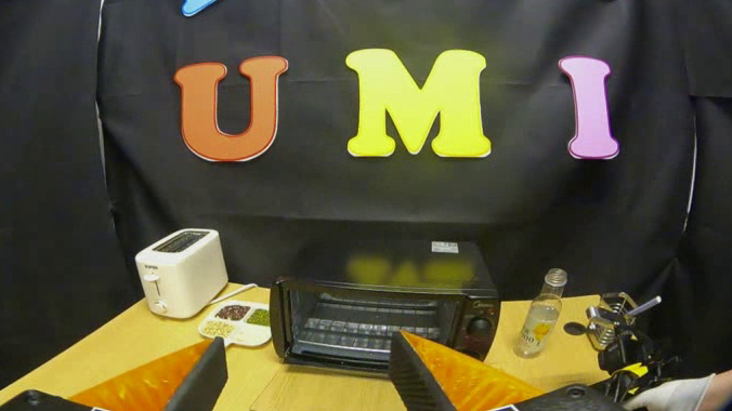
1. Based on this photo, what's the distance between point (x=403, y=108) and the electric oven at (x=380, y=308)? A rough figure will do.
47 centimeters
2. How far is point (x=526, y=240) from me, looking through this camera? A rough figure will do.
75 centimeters
3. Is the gap between the camera and the electric oven at (x=380, y=308) smaller than 90 centimeters?
yep
4. From this vantage point, how far off is point (x=379, y=244)? A rough figure will do.
59 centimeters
5. Which of these is closer to the viewer: point (x=42, y=166) or point (x=160, y=215)?
point (x=42, y=166)
6. What's the distance to point (x=206, y=9) from the camera position? A rough figure will do.
68 centimeters
